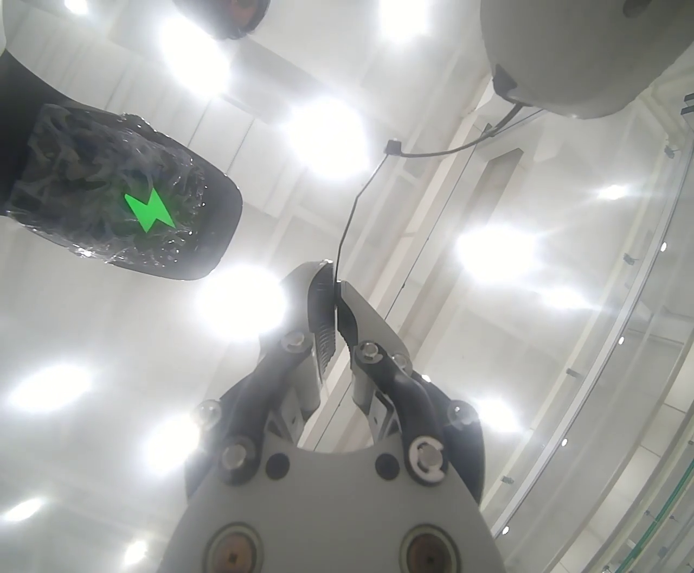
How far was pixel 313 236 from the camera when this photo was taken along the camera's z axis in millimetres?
4319

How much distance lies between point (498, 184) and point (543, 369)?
10.538ft

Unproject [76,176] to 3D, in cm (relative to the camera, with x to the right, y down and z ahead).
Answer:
(-20.9, -8.8, 19.3)

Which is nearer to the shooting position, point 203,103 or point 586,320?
point 586,320

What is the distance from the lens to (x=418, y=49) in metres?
4.361

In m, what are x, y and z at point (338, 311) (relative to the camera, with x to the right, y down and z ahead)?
(0.000, 0.010, 0.110)

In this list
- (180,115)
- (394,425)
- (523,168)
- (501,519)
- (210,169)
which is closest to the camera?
(394,425)

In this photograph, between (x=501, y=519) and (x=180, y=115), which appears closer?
(x=501, y=519)

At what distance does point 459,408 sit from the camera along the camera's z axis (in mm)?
79

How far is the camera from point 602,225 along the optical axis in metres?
3.458

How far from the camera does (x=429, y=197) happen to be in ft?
15.569

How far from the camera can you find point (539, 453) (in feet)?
10.373

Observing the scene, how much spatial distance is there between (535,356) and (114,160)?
179.88 inches

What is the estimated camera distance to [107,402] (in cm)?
338.0

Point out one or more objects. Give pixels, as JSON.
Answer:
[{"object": "zip tie", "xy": [353, 203]}]

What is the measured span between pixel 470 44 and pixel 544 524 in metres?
8.036

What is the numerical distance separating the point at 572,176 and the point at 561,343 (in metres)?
2.655

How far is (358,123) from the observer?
432.9 cm
